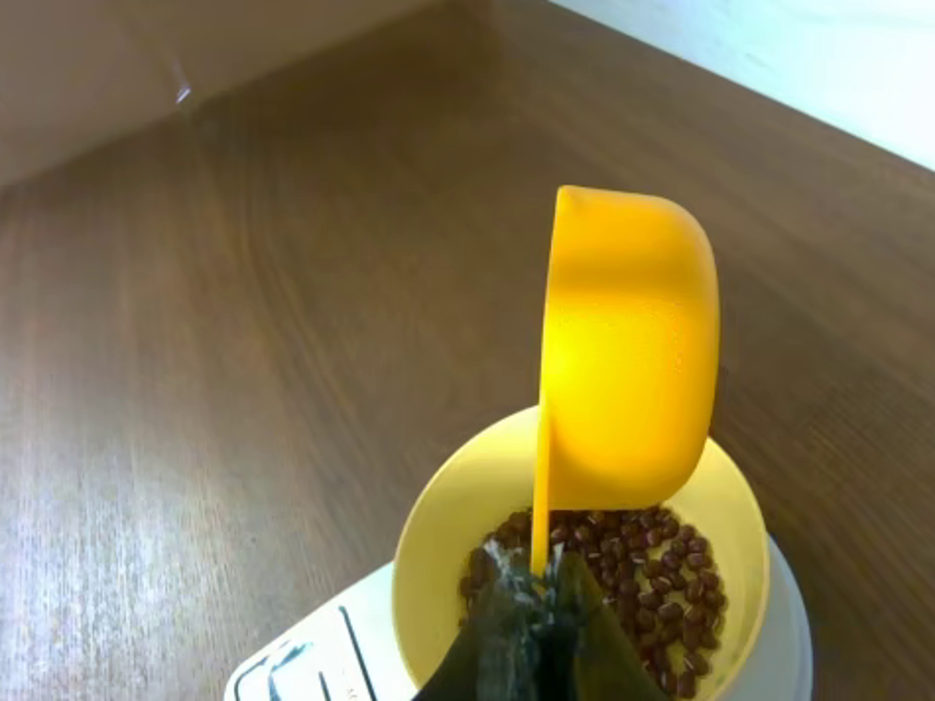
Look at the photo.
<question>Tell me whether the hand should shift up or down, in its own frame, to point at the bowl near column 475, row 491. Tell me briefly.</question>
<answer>The gripper should go down.</answer>
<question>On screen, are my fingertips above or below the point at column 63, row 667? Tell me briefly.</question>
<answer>In the frame, the fingertips are above the point at column 63, row 667.</answer>
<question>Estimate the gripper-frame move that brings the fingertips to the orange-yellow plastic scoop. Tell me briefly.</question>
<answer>Shift 1.2 cm right, 2.7 cm up and 1.8 cm forward.</answer>
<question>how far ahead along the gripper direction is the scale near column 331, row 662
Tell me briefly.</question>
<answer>11.0 cm in the pointing direction.</answer>
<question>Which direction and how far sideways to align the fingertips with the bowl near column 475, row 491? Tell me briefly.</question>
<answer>About 3.0 cm left.</answer>
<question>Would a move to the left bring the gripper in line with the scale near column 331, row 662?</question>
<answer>Yes</answer>
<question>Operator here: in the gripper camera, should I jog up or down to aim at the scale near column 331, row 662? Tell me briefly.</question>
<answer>Needs to go down.</answer>
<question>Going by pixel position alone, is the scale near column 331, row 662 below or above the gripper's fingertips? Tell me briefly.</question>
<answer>The scale near column 331, row 662 appears below the gripper's fingertips in the image.</answer>
